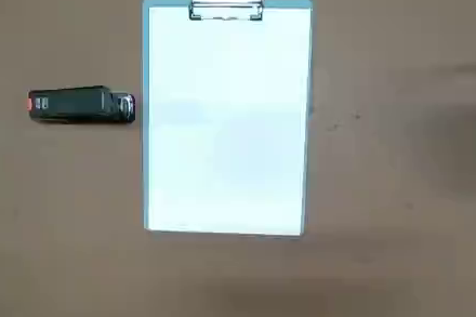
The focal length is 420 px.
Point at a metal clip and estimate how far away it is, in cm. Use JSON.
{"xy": [227, 9], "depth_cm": 53.7}
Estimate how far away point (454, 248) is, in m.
0.57
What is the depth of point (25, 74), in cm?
56.4
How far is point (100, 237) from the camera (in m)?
0.59
